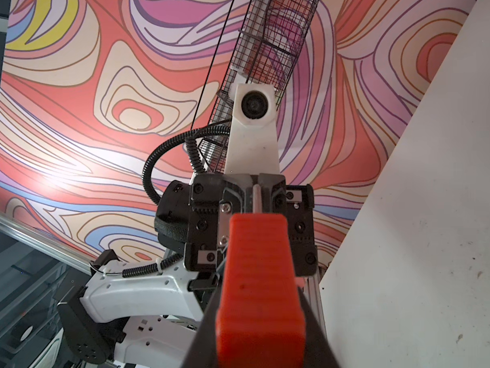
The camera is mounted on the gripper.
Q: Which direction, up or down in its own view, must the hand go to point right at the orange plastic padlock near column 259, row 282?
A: Up.
